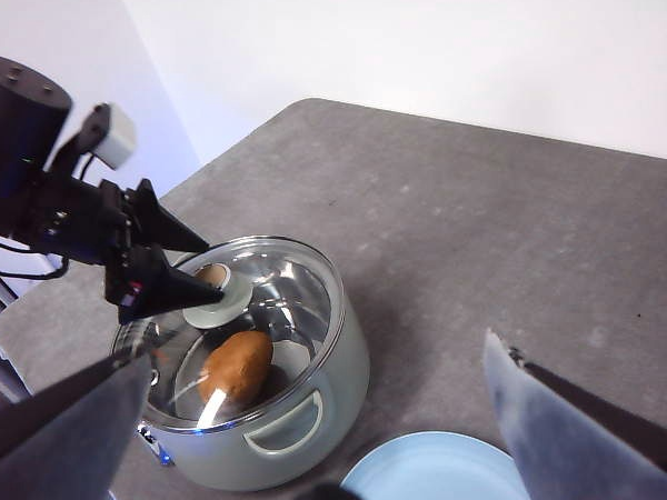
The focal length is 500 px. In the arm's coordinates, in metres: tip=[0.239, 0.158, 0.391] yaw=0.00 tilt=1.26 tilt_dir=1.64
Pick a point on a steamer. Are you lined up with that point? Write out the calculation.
Steamer: at (290, 439)
Spot straight below the gripper: below the picture
Offset right in the picture ≈ -0.078 m
Offset up in the picture ≈ 0.149 m
Picture right, in the arm's axes = (cos(yaw), sin(yaw)) = (cos(0.00), sin(0.00)) = (1.000, 0.000)
Picture up, in the arm's axes = (-sin(yaw), cos(yaw)) = (0.000, 1.000)
Move = offset right · picture right + offset up · picture up = -0.078 · (1.000, 0.000) + 0.149 · (0.000, 1.000) = (-0.078, 0.149) m
New position = tip + move = (0.239, 0.158) + (-0.078, 0.149) = (0.161, 0.307) m
Length of the move = √((-0.078)² + 0.149²) = 0.168 m
Lined up (within 0.02 m)? 0.168 ≥ 0.02, so no
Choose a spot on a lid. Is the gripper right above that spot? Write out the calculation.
Lid: at (284, 287)
Spot straight below the gripper: below the picture
Offset right in the picture ≈ -0.095 m
Offset up in the picture ≈ 0.339 m
Picture right, in the arm's axes = (cos(yaw), sin(yaw)) = (cos(0.00), sin(0.00)) = (1.000, 0.000)
Picture up, in the arm's axes = (-sin(yaw), cos(yaw)) = (0.000, 1.000)
Move = offset right · picture right + offset up · picture up = -0.095 · (1.000, 0.000) + 0.339 · (0.000, 1.000) = (-0.095, 0.339) m
New position = tip + move = (0.239, 0.158) + (-0.095, 0.339) = (0.144, 0.497) m
Length of the move = √((-0.095)² + 0.339²) = 0.352 m
Lined up (within 0.02 m)? 0.352 ≥ 0.02, so no
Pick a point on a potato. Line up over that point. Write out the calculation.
Potato: at (236, 366)
Spot straight below the gripper: below the picture
Offset right in the picture ≈ -0.134 m
Offset up in the picture ≈ 0.226 m
Picture right, in the arm's axes = (cos(yaw), sin(yaw)) = (cos(0.00), sin(0.00)) = (1.000, 0.000)
Picture up, in the arm's axes = (-sin(yaw), cos(yaw)) = (0.000, 1.000)
Move = offset right · picture right + offset up · picture up = -0.134 · (1.000, 0.000) + 0.226 · (0.000, 1.000) = (-0.134, 0.226) m
New position = tip + move = (0.239, 0.158) + (-0.134, 0.226) = (0.105, 0.384) m
Length of the move = √((-0.134)² + 0.226²) = 0.263 m
Lined up already (within 0.02 m)? 0.263 ≥ 0.02, so no
